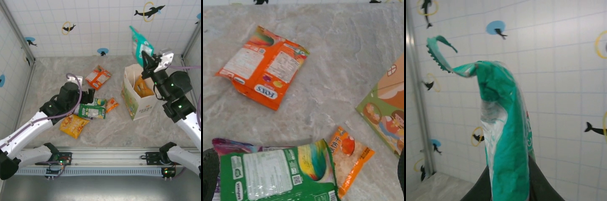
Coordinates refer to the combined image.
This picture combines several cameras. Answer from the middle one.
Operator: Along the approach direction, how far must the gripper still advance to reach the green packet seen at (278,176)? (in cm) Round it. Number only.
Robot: 11
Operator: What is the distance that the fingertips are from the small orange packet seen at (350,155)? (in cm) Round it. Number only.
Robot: 26
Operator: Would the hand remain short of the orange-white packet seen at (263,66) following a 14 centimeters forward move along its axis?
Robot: yes
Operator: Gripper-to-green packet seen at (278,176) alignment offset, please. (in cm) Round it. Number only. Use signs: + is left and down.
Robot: [+4, +15]
